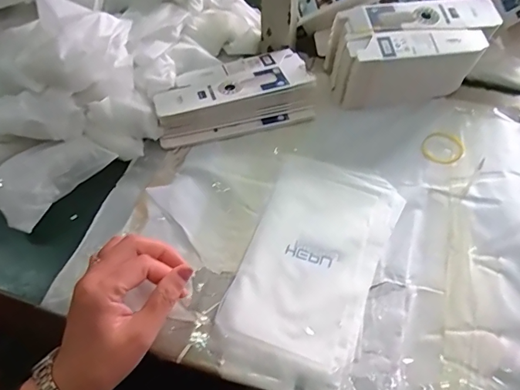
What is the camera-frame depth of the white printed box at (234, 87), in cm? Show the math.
Opposite edges: (156, 114), (311, 73)
Physical size parallel to the image plane ≈ 20.5 cm
Apparent size = √((311 − 156)² + (114 − 73)²) = 160 px
Focal length ≈ 410 px
Distance = focal length × physical size ÷ apparent size = 410 × 20.5 ÷ 160 = 52.5 cm
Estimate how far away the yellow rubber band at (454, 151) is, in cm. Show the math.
Opposite edges: (421, 148), (464, 148)
Physical size parallel to the image plane ≈ 5.2 cm
Apparent size = 464 − 421 = 43 px
Distance = focal length × physical size ÷ apparent size = 410 × 5.2 ÷ 43 = 49.6 cm
